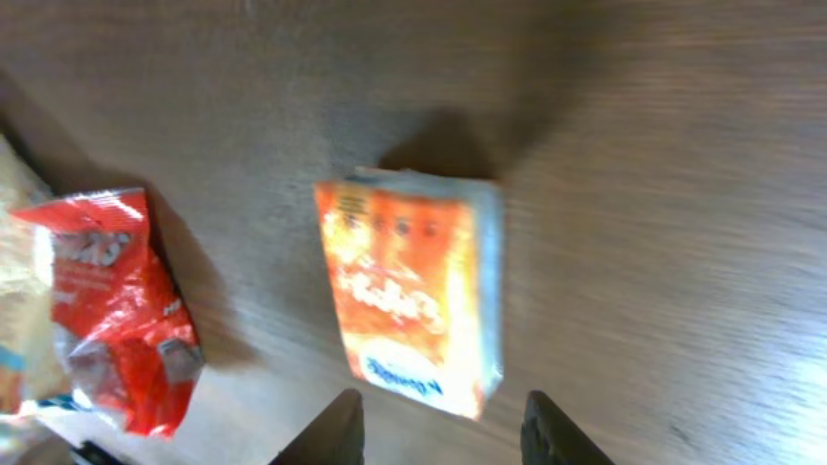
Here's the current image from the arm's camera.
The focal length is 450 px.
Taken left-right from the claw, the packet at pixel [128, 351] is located 0.183 metres to the left.
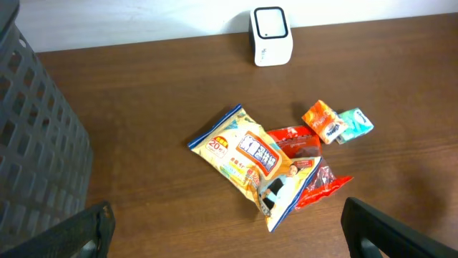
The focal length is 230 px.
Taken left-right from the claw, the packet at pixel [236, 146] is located 0.012 metres to the right.
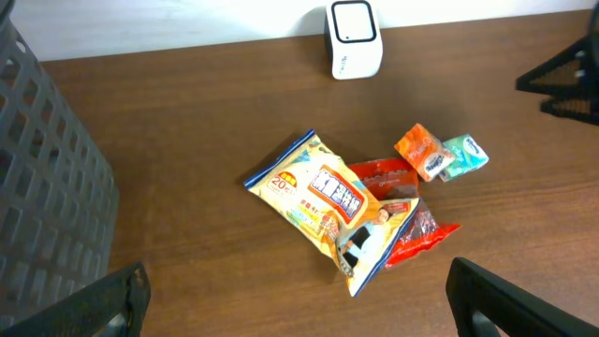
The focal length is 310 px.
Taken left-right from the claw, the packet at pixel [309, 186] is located 0.012 metres to the right.
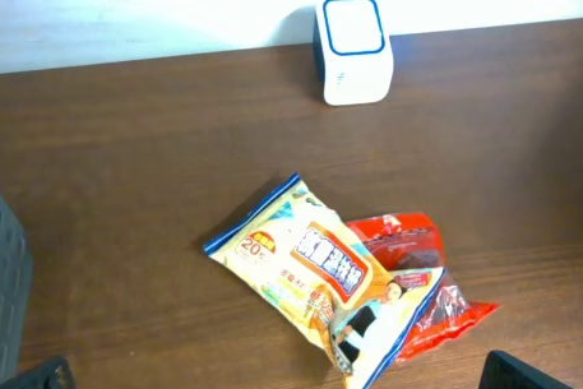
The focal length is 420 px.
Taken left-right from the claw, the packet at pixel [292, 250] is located 0.012 metres to the right.
